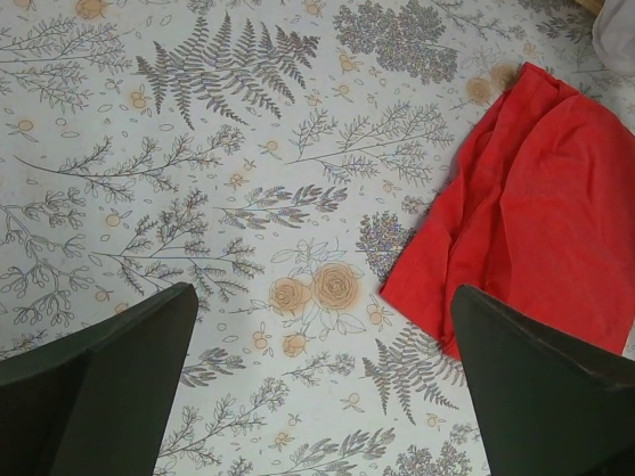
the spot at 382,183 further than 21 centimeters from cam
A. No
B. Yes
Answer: B
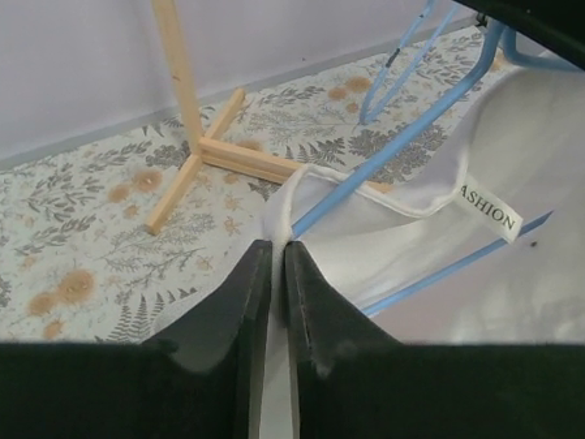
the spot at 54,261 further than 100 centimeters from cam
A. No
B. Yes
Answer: A
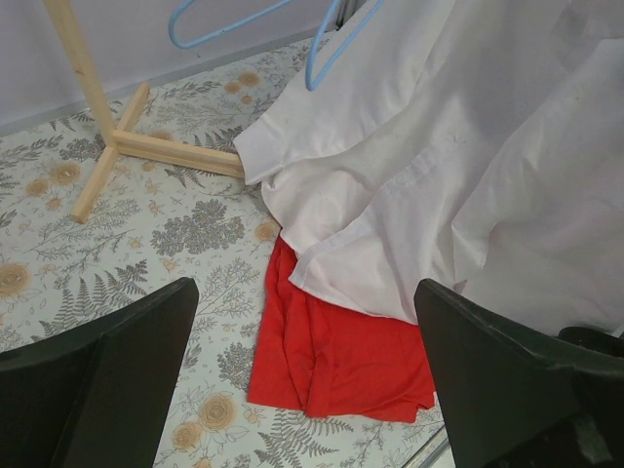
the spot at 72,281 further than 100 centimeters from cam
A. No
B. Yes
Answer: A
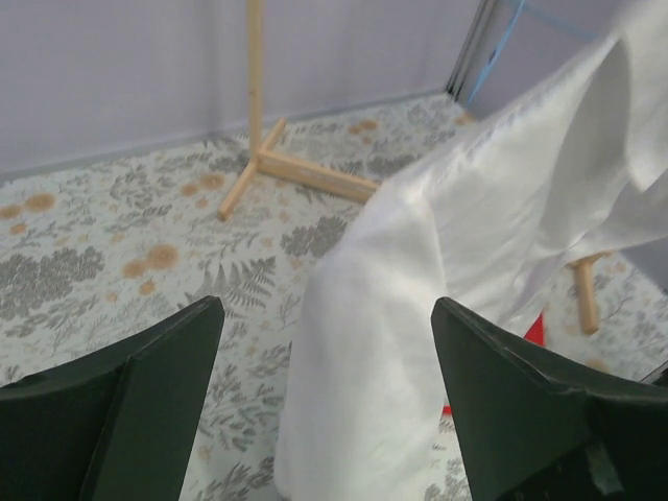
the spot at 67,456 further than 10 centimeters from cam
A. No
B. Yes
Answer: A
